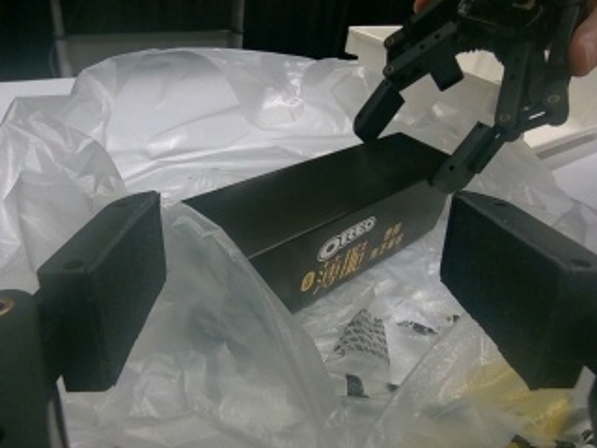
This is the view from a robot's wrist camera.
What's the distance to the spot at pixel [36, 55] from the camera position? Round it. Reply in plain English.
Depth: 148 centimetres.
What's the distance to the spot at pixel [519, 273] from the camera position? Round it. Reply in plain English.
Depth: 8 centimetres.
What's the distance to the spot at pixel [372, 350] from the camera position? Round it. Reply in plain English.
Depth: 17 centimetres.
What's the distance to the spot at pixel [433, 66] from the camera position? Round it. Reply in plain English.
Depth: 26 centimetres.
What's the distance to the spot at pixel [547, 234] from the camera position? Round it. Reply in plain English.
Depth: 8 centimetres.
